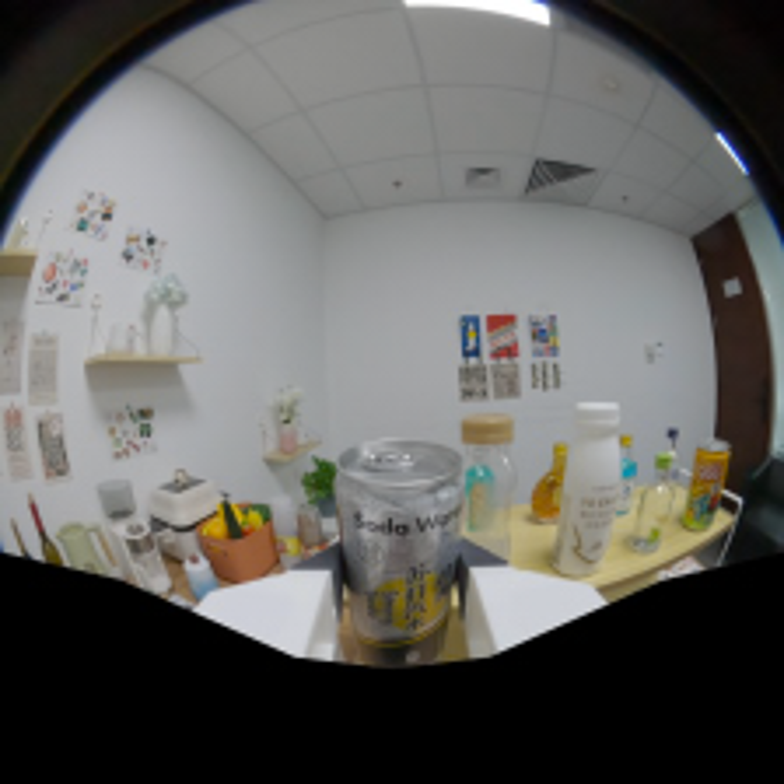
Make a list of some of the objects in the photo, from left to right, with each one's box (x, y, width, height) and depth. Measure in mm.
white vase: [147, 304, 28, 53], 674 mm
brown basket: [196, 522, 84, 62], 613 mm
green potted plant: [301, 455, 35, 63], 1408 mm
clear glass bottle: [462, 413, 56, 147], 204 mm
clear glass bottle: [532, 441, 35, 81], 300 mm
white plastic bottle: [553, 402, 67, 176], 186 mm
clear glass bottle: [616, 434, 21, 80], 267 mm

